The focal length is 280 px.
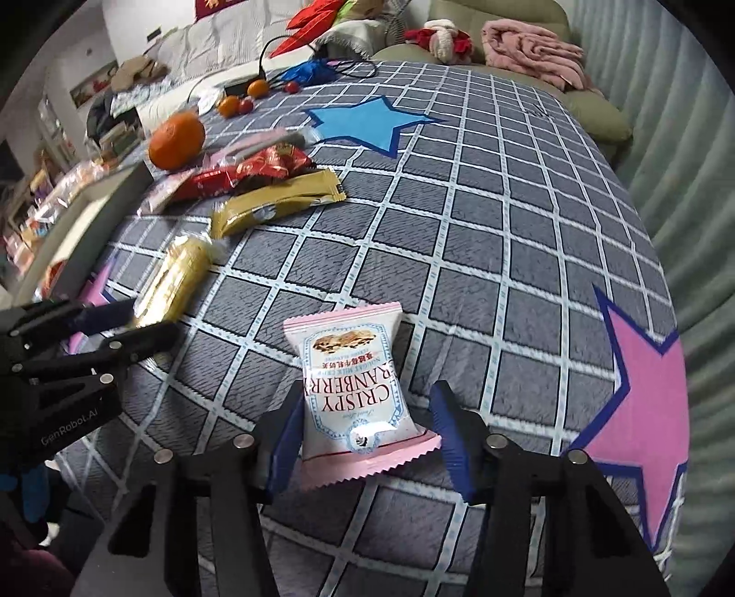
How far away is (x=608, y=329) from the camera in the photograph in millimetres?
132

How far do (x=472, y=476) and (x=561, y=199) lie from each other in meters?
0.23

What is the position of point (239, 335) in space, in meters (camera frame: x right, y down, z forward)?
(-0.072, 0.011, 0.143)

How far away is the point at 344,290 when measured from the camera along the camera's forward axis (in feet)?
0.50

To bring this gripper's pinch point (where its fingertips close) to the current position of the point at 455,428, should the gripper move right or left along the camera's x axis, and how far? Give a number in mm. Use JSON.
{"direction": "right", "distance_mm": 26}

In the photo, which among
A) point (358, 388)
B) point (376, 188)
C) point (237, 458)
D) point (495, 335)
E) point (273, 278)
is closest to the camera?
point (237, 458)

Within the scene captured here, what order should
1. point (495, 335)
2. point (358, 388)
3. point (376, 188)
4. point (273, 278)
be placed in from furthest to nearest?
point (376, 188) → point (273, 278) → point (495, 335) → point (358, 388)

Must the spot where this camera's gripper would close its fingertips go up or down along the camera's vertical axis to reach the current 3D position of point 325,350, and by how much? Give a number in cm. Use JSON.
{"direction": "up", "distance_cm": 2.2}

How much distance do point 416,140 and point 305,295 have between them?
186 mm

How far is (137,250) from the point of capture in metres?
0.19

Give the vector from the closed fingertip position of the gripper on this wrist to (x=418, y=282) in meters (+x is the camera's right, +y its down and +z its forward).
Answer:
(0.025, -0.054, 0.023)

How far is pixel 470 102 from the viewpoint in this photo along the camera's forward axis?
282mm

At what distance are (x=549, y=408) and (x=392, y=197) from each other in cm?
16.4

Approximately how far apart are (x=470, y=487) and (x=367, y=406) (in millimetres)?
50

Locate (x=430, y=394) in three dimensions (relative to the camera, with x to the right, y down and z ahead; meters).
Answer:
(0.025, 0.033, 0.114)

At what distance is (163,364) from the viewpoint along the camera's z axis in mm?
135

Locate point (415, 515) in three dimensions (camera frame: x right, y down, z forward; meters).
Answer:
(0.019, 0.084, 0.096)

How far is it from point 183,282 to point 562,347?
0.748 ft

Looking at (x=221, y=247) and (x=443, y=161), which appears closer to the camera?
(x=221, y=247)

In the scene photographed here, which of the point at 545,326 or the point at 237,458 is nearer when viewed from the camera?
the point at 237,458

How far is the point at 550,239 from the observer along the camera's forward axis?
16.5cm

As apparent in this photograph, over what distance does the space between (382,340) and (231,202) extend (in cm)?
14.9

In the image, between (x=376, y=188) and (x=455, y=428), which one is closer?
(x=455, y=428)

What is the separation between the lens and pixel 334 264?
160 mm

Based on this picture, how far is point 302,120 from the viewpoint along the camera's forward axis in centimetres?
26.5

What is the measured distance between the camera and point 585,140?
249mm

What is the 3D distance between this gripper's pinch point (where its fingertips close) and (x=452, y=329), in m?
0.05
